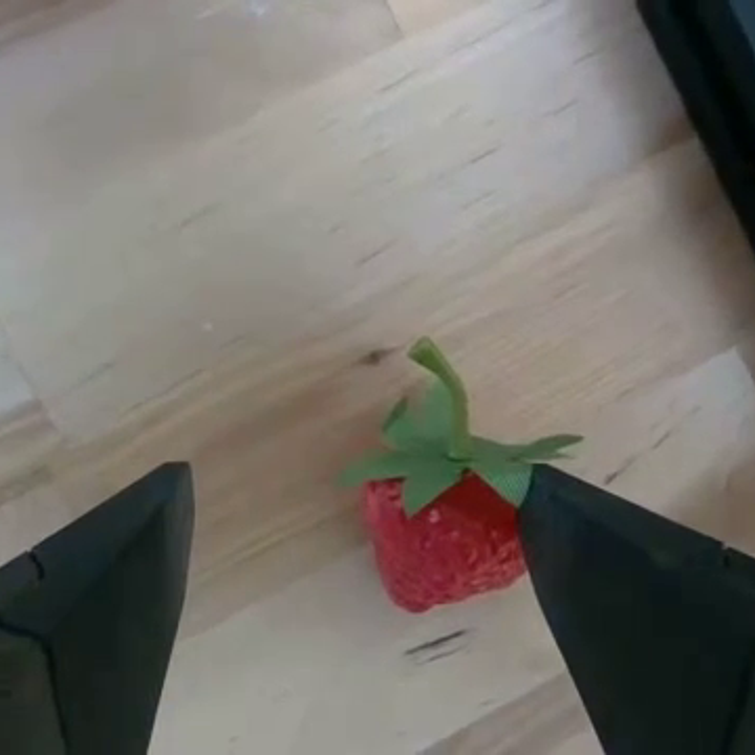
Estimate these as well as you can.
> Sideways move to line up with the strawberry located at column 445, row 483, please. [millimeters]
Right: 15 millimeters
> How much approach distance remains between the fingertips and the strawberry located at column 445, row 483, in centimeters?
Approx. 1.6 centimeters
